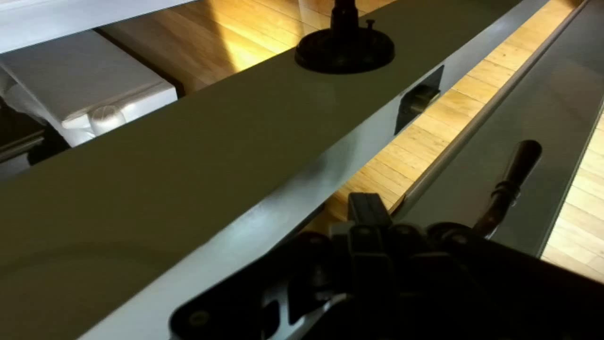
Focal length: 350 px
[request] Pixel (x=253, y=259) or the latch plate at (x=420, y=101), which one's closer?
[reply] Pixel (x=253, y=259)
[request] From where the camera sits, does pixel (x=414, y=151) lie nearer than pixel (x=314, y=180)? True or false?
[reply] False
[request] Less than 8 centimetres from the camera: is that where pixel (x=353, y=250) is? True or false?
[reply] False
